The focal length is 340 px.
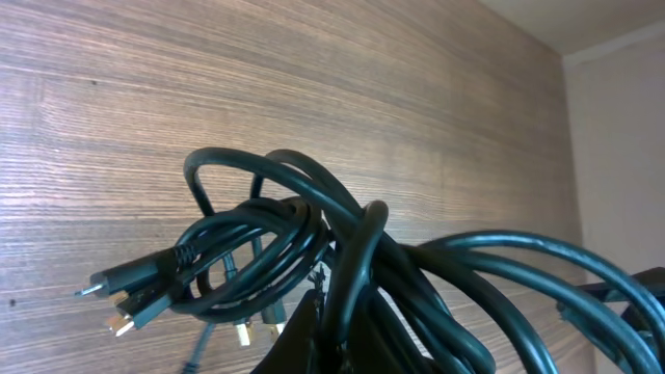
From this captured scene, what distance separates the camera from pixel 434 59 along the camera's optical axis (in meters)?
0.504

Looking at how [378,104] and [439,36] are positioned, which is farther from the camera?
[439,36]

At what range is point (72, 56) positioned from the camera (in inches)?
9.87

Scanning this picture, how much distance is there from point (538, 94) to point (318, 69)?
0.545 meters

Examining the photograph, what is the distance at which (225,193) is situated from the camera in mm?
305

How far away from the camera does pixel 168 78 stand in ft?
0.945

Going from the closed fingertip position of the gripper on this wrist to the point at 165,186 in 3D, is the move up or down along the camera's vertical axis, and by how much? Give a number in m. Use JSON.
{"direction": "up", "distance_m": 0.035}

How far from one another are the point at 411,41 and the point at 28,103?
43.5cm

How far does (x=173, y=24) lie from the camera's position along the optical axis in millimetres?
295

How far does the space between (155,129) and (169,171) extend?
1.46 inches

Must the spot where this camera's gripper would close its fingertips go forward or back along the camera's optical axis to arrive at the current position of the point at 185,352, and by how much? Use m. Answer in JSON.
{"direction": "forward", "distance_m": 0.177}

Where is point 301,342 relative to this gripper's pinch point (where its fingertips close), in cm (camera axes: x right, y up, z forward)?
(-0.5, 0.4, -3.0)

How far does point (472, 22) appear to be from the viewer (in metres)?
0.577

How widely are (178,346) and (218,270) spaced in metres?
0.066

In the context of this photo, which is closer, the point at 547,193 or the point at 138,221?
the point at 138,221

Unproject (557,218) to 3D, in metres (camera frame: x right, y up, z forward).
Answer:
(0.457, -0.062, 0.680)

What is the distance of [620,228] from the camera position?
2.242 ft

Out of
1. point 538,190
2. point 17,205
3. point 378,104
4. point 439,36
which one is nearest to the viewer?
point 17,205

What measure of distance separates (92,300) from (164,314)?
1.99 inches

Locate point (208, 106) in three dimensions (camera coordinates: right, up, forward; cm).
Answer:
(-11.3, 7.4, 30.5)

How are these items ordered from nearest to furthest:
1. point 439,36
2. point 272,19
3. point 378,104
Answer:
1. point 272,19
2. point 378,104
3. point 439,36

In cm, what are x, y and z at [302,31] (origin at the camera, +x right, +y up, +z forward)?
(-3.4, 17.4, 37.3)

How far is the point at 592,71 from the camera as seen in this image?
0.737m

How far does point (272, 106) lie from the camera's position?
34.2 cm

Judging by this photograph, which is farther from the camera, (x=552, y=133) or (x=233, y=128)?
(x=552, y=133)

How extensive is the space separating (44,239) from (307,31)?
308 mm

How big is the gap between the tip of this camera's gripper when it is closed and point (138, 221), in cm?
22.7
